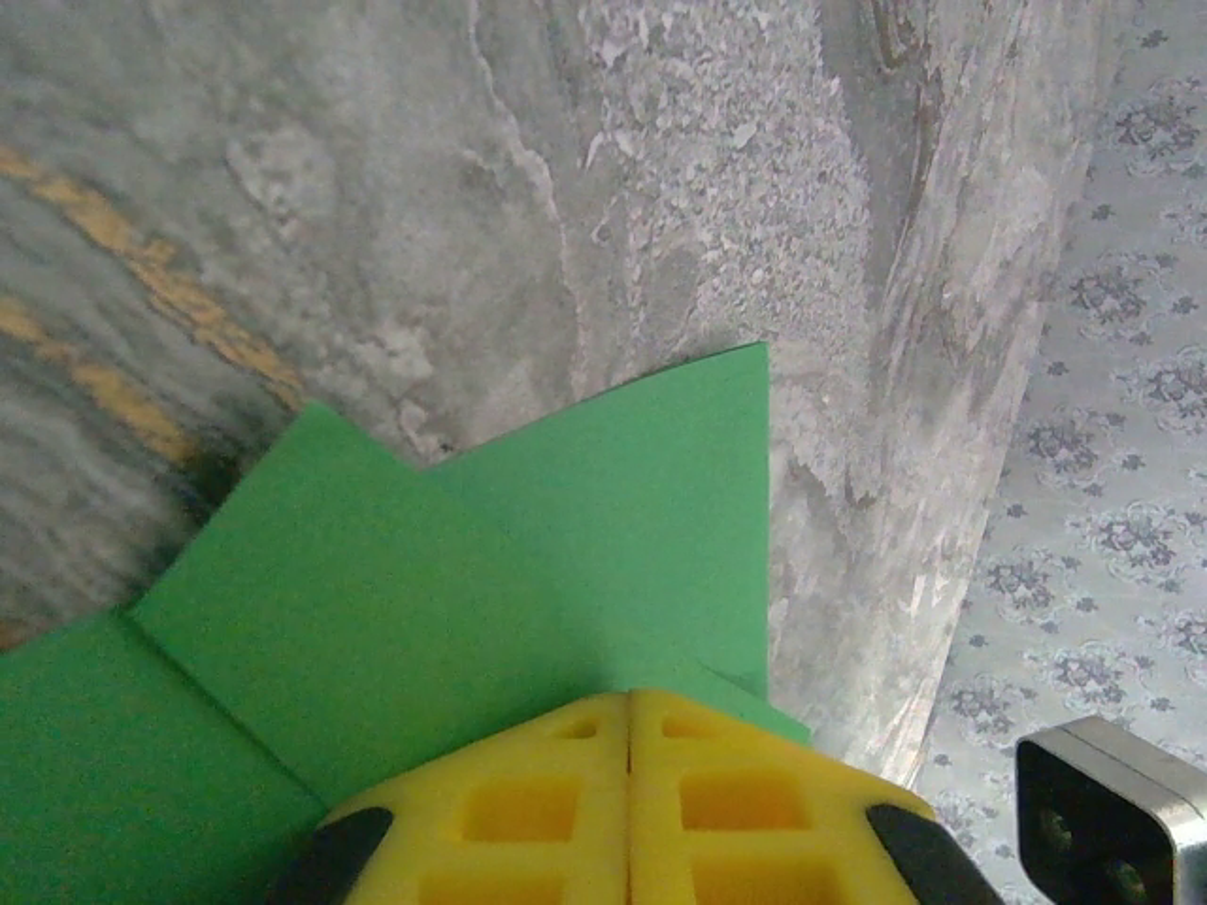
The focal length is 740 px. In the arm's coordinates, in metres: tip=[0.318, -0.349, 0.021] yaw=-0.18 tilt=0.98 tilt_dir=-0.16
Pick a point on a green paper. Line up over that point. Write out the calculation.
Green paper: at (136, 796)
Spot straight below the gripper: (580, 710)
Offset right in the picture ≈ -0.047 m
Offset up in the picture ≈ 0.030 m, ignoring height (the point only appears below the landing spot because of the viewpoint)
Picture right, in the arm's axes = (cos(yaw), sin(yaw)) = (cos(-0.18), sin(-0.18)) = (0.984, -0.179)
Picture up, in the arm's axes = (-sin(yaw), cos(yaw)) = (0.179, 0.984)
Move = offset right · picture right + offset up · picture up = -0.047 · (0.984, -0.179) + 0.030 · (0.179, 0.984) = (-0.041, 0.038) m
Goal = tip + move = (0.318, -0.349) + (-0.041, 0.038) = (0.277, -0.311) m
Length of the move = √((-0.041)² + 0.038²) = 0.056 m
Lined up to begin with (within 0.02 m)? 0.056 ≥ 0.02, so no
